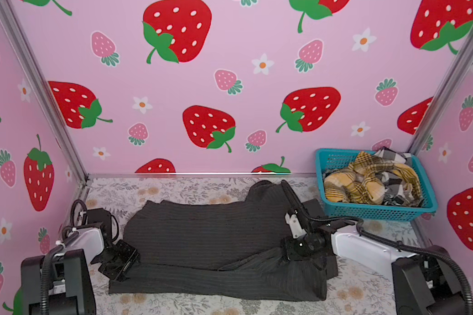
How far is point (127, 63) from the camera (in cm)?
94.9
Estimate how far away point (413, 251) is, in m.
0.553
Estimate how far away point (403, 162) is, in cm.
112.0
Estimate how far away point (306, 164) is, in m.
1.235
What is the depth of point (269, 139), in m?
1.149
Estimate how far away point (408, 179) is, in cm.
108.8
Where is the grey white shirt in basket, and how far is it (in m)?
(396, 192), 1.007 m
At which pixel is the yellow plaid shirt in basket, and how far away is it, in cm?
(357, 183), 107.3 cm
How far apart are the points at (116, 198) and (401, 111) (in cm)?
99.5
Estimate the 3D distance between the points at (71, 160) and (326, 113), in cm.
88.8
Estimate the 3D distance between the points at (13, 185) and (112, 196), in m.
0.342
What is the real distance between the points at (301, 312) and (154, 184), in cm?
66.4
